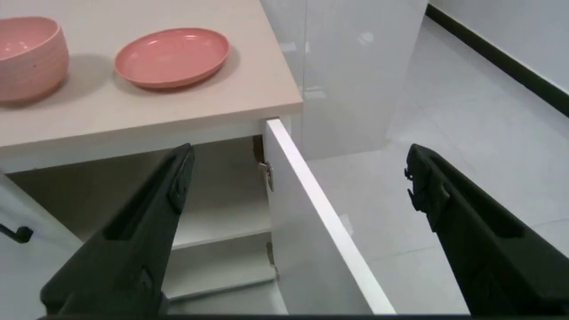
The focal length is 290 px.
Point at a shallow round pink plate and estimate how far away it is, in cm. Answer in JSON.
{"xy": [174, 57], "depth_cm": 45.2}
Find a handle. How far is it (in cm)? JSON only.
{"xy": [20, 236], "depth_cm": 45.6}
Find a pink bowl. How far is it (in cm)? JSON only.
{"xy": [34, 53], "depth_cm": 34.3}
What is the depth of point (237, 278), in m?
0.839
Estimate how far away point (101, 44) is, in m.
0.497
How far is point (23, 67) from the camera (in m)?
0.338
